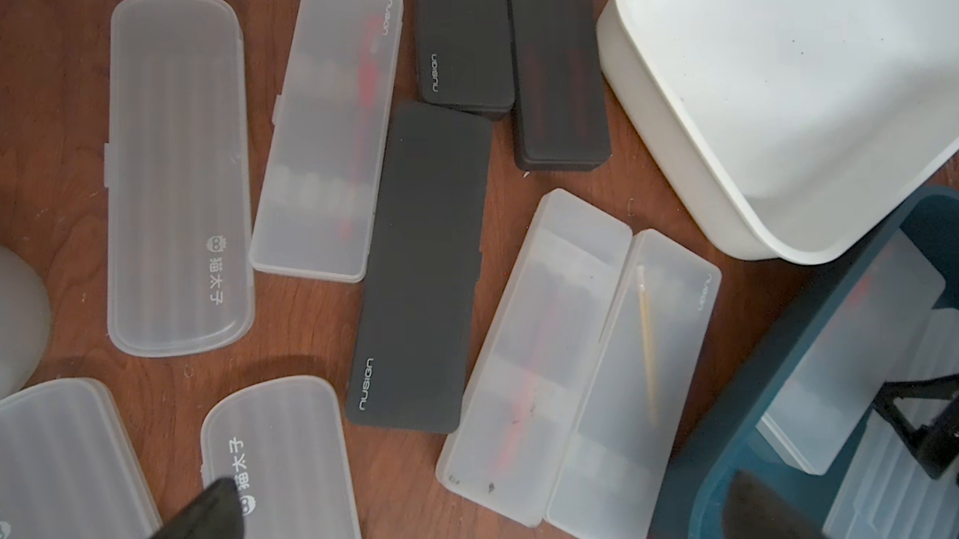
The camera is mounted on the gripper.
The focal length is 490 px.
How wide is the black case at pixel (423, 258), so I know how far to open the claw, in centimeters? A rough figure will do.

7 cm

